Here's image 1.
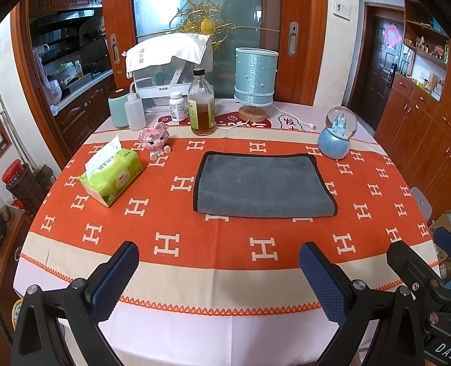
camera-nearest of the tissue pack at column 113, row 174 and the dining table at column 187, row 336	The dining table
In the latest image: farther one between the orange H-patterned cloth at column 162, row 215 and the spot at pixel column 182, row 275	The orange H-patterned cloth at column 162, row 215
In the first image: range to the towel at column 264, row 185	41.5 centimetres
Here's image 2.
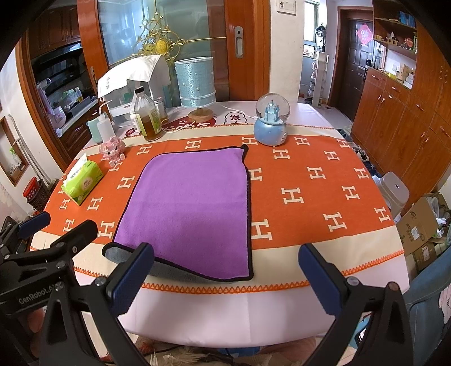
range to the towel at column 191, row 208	35.9 centimetres
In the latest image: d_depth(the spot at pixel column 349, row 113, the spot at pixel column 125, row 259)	195.0 centimetres
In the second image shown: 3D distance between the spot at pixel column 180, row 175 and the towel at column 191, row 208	10.9 centimetres
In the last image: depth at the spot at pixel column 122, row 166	47.9 centimetres
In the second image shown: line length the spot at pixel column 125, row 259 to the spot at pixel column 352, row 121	335.1 centimetres
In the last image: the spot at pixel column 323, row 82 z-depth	225.6 centimetres
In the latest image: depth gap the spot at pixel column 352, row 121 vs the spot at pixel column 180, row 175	176.9 centimetres
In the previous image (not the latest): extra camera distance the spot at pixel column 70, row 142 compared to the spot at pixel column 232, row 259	81.6 centimetres
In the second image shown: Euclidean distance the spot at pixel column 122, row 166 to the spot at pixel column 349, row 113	332.4 centimetres
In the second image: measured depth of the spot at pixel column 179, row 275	27.3 centimetres
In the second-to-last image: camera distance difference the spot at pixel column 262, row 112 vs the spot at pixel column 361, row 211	28.1 centimetres
